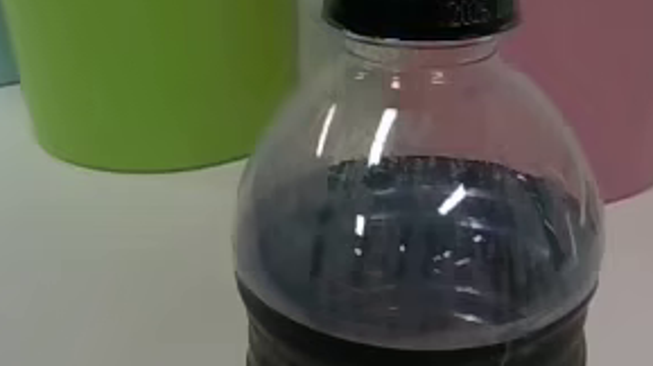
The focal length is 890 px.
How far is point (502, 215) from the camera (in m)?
0.144
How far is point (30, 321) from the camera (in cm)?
34.4
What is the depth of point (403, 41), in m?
0.135
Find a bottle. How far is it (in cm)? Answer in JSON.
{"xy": [421, 317], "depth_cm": 14.1}
